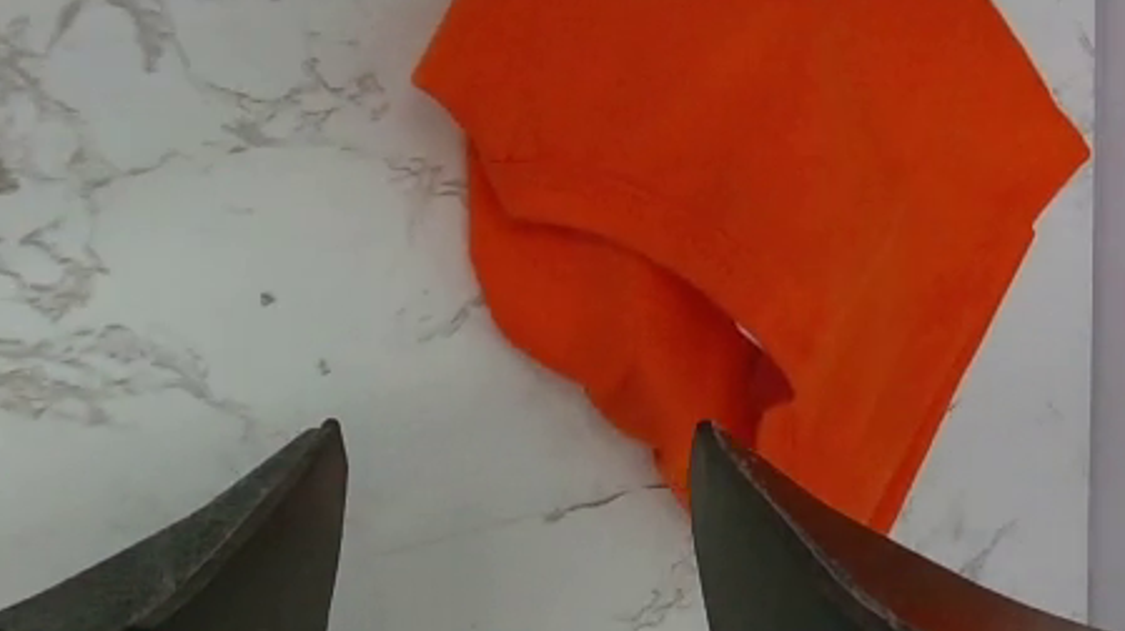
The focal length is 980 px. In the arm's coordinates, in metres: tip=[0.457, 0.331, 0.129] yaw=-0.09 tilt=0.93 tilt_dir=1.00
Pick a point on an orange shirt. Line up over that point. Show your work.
Orange shirt: at (782, 128)
Going straight down, the gripper lands at: (282, 386)
Offset right in the picture ≈ 0.125 m
Offset up in the picture ≈ 0.065 m
Picture right, in the arm's axes = (cos(yaw), sin(yaw)) = (cos(-0.09), sin(-0.09)) = (0.996, -0.090)
Picture up, in the arm's axes = (-sin(yaw), cos(yaw)) = (0.090, 0.996)
Move = offset right · picture right + offset up · picture up = 0.125 · (0.996, -0.090) + 0.065 · (0.090, 0.996) = (0.130, 0.053) m
Target = tip + move = (0.457, 0.331) + (0.130, 0.053) = (0.587, 0.384) m
Length of the move = √(0.130² + 0.053²) = 0.140 m
Lined up before moving (within 0.02 m)? 0.140 ≥ 0.02, so no
